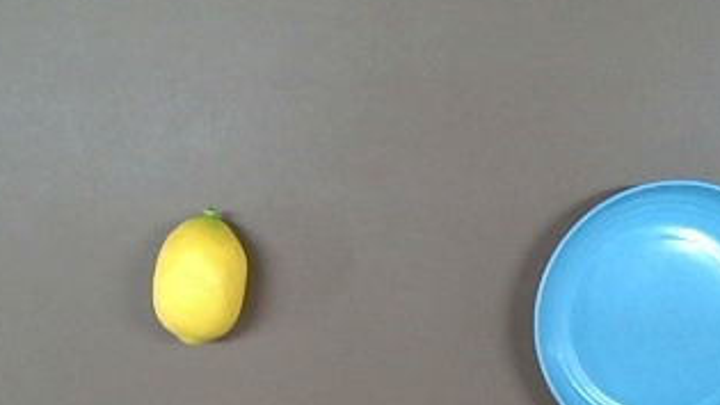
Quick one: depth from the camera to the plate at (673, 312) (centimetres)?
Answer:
around 64.0 centimetres
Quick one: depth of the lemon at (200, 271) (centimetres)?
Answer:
around 58.6 centimetres
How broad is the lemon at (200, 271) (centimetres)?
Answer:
around 6.0 centimetres
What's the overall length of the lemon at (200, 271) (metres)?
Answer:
around 0.087 metres
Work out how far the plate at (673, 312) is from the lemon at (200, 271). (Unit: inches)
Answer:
around 13.2 inches
